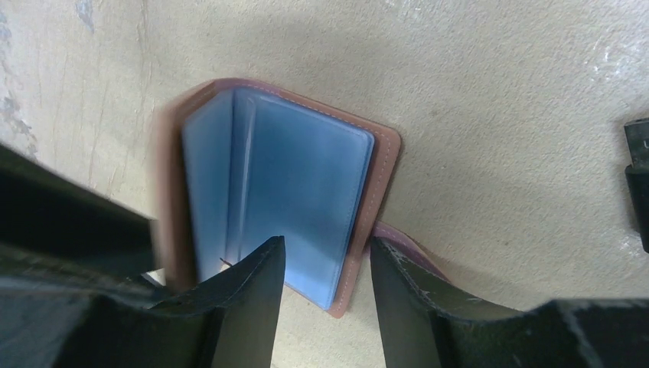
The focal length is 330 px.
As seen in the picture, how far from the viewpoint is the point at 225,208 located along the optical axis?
0.170m

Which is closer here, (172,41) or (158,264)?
(158,264)

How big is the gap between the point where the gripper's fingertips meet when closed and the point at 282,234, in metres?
0.028

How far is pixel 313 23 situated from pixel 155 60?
100mm

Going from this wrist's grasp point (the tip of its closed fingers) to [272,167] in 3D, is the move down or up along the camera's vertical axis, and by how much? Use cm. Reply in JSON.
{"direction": "up", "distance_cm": 3.6}

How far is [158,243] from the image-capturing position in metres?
0.118

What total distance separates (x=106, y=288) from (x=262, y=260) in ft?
0.140

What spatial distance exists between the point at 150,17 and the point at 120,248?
125 millimetres

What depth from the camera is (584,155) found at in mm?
104

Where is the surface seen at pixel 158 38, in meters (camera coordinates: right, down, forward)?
(-0.090, -0.078, 0.172)

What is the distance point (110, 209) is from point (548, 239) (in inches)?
5.87

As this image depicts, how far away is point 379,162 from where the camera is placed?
13.7cm

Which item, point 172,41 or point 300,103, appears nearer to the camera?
point 300,103

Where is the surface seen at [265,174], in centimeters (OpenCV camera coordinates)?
(-3.1, -0.7, 15.7)

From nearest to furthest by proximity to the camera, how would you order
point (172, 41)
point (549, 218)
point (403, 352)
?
point (403, 352), point (549, 218), point (172, 41)

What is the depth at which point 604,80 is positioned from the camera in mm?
96

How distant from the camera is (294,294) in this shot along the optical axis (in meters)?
0.192

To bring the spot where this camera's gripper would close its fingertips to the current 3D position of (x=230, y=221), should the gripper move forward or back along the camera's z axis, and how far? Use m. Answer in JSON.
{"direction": "forward", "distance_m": 0.027}

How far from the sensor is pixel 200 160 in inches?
5.60

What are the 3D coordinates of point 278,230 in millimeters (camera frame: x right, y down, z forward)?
(-26, 21, 165)

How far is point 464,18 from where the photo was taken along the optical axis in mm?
107

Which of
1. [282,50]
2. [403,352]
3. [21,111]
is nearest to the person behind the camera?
[403,352]

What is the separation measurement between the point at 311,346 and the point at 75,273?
0.153 meters

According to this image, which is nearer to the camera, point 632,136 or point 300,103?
point 632,136

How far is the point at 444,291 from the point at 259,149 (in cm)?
10.4

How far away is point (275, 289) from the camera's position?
0.390ft

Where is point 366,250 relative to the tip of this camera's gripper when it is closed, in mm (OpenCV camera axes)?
(18, 2, 6)
